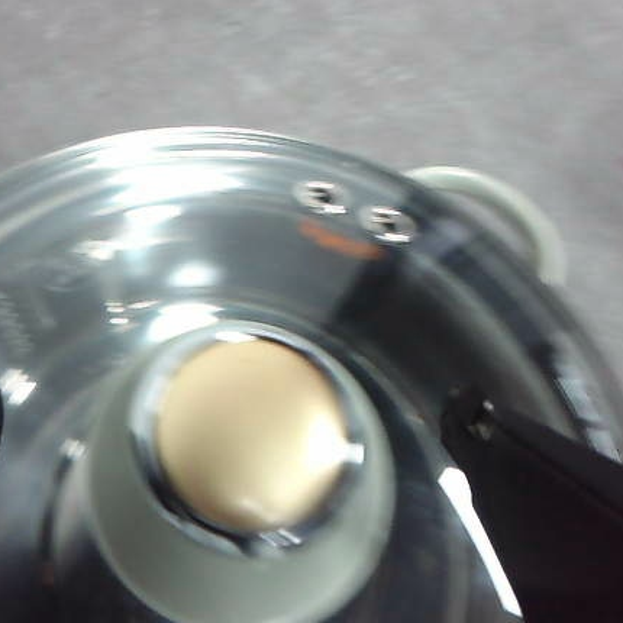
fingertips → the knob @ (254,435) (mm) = 8
